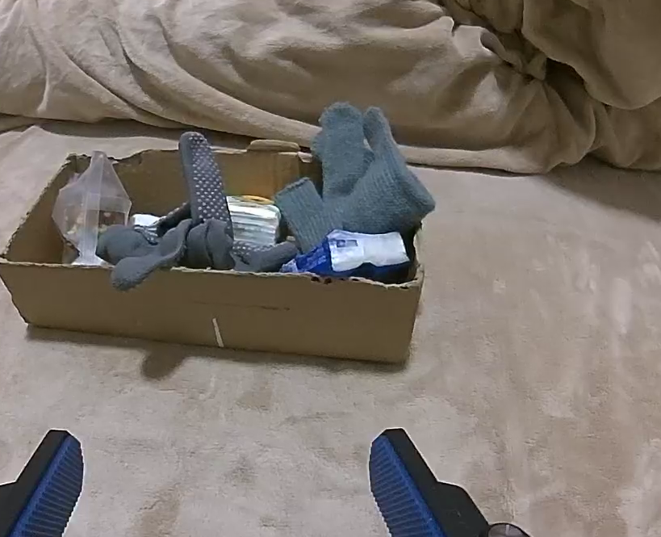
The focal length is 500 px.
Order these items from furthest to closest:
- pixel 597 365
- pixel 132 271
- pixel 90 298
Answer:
pixel 597 365
pixel 90 298
pixel 132 271

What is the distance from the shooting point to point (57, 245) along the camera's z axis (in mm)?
327

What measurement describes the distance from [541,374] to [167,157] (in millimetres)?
296

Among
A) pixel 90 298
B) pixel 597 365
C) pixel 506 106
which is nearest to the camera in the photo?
pixel 90 298

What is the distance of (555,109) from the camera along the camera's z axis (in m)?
0.468

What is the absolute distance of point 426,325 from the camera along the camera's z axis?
1.051ft

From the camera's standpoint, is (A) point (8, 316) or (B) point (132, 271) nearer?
(B) point (132, 271)

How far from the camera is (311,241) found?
30.6 centimetres

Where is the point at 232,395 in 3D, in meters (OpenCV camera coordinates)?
(-0.054, 0.072, 0.273)

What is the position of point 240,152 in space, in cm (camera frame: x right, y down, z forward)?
(-6.1, -8.2, 33.9)

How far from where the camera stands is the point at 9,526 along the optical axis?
0.065 metres

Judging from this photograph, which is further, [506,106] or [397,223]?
[506,106]

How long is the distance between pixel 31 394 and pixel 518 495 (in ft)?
0.966

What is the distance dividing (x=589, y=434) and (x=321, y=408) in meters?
0.168

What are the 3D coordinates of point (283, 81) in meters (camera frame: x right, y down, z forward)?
(-0.038, -0.173, 0.439)

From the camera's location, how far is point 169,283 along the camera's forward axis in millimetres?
251

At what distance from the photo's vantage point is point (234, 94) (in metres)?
0.455

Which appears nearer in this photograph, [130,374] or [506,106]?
[130,374]

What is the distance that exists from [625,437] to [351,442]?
17.8 cm

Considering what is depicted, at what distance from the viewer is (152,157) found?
34.0 cm

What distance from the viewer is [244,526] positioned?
8.75 inches

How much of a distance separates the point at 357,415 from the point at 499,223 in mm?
226

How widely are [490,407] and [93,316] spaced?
0.813 feet
